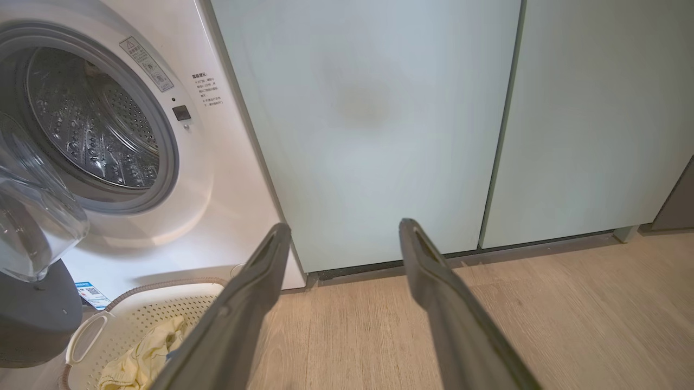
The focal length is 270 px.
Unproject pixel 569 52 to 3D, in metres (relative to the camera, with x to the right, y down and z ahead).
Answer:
(0.349, -0.223, 0.399)

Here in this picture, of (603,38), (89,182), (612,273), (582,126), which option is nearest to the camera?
(603,38)

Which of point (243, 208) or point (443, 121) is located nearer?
point (443, 121)

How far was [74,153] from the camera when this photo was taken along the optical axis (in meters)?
0.515

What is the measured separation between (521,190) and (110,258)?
91.0 centimetres

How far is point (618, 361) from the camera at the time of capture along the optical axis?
0.463 m

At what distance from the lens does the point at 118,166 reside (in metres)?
0.521

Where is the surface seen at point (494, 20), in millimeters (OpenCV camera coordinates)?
(213, -250, 372)

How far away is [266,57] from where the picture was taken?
380mm

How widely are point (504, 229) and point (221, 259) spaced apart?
0.645 meters

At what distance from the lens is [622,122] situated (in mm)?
469

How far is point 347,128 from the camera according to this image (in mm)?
447

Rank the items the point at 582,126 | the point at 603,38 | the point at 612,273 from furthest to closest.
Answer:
the point at 612,273 → the point at 582,126 → the point at 603,38

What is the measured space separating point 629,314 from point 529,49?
591 mm

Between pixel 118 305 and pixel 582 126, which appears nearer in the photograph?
pixel 582 126

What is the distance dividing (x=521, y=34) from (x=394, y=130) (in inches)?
9.07

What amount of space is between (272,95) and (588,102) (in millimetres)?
535

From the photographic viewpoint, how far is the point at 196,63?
0.375 meters

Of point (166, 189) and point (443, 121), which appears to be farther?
point (166, 189)

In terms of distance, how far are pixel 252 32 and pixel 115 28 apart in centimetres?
19.6

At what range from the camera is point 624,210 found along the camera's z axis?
1.945 feet

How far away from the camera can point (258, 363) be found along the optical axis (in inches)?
22.25

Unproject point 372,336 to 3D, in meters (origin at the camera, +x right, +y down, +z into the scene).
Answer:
(0.059, 0.309, 0.580)
